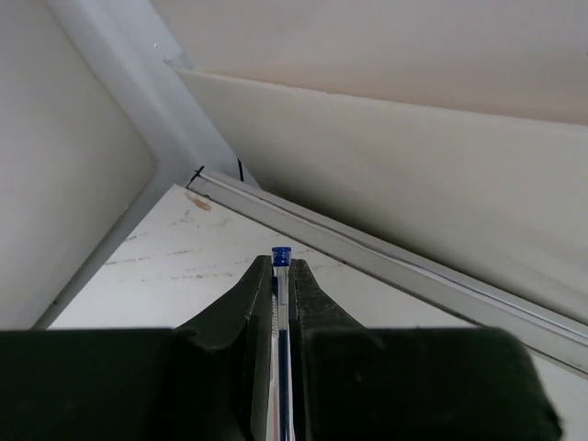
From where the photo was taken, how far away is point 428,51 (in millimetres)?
199

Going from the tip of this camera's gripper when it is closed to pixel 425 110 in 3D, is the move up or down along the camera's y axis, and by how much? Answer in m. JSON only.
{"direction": "up", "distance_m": 0.087}

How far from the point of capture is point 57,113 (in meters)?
0.400

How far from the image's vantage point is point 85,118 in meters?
0.432

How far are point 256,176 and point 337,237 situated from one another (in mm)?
187

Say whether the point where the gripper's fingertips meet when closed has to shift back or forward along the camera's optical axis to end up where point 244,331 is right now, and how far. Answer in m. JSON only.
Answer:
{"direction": "back", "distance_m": 0.075}

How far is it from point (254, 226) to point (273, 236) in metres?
0.027

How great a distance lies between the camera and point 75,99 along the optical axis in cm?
41.4

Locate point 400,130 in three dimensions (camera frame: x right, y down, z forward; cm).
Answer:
(7.2, -6.6, 24.8)

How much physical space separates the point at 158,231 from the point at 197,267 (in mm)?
79

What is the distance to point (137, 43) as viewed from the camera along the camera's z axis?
43.0 centimetres

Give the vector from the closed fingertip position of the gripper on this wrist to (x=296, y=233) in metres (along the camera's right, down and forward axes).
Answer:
(0.006, -0.007, 0.259)

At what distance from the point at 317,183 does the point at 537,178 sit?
0.769 ft

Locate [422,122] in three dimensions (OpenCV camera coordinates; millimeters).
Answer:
(81, -66, 230)

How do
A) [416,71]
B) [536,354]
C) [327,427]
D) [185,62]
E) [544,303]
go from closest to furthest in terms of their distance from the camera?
[327,427]
[416,71]
[536,354]
[544,303]
[185,62]

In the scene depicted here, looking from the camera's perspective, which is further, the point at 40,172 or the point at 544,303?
the point at 40,172

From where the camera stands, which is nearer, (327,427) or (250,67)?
(327,427)

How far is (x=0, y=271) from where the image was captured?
40.2cm

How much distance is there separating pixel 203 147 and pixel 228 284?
1.083 feet

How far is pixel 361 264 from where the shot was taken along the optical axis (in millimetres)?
375

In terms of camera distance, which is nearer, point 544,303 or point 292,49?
point 292,49

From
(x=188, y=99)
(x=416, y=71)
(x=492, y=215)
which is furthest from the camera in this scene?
(x=188, y=99)

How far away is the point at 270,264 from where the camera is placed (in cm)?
13.5

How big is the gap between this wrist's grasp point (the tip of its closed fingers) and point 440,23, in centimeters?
14.8

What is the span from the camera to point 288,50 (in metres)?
0.268

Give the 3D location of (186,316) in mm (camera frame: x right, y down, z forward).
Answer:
(-114, 94, 370)

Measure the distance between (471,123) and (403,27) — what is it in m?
0.066
